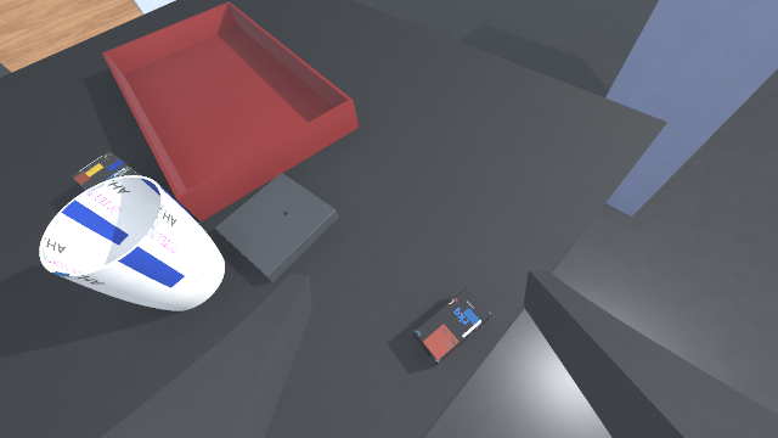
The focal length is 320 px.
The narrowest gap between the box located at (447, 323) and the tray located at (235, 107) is 9in.
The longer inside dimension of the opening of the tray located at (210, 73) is 14in.
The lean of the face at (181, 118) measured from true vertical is 90 deg.
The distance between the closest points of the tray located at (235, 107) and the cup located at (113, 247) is 1in.
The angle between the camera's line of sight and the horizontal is 57 deg.
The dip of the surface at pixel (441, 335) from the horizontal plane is 0 deg.
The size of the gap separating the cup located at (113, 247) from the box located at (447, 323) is 7in.
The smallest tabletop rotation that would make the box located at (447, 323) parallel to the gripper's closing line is 36 deg.
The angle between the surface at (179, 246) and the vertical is 2 deg.
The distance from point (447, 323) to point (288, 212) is 7in.
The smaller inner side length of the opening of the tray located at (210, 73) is 8in.
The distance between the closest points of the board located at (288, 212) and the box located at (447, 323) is 5in.
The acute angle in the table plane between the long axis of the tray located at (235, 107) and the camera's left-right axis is 52 deg.
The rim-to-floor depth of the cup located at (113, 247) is 4in.
